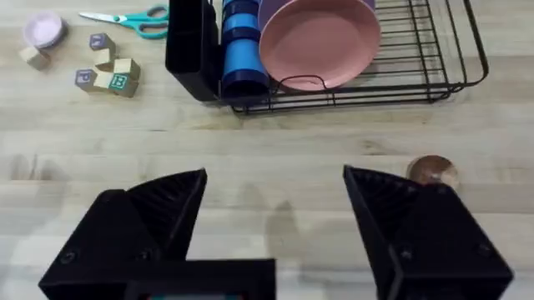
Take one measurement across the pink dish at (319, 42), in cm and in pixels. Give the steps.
Real size ≈ 17.5 cm
Edges: (259, 45), (379, 45)
Apparent size = 379 - 259 = 120 px
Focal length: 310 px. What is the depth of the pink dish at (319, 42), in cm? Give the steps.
Depth = focal length × real size / apparent size = 310 × 17.5 / 120 = 45.2 cm
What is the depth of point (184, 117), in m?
0.542
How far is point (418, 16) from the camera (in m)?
0.578
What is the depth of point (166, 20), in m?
0.602
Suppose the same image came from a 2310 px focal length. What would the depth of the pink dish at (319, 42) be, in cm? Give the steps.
Depth = focal length × real size / apparent size = 2310 × 17.5 / 120 = 336.9 cm
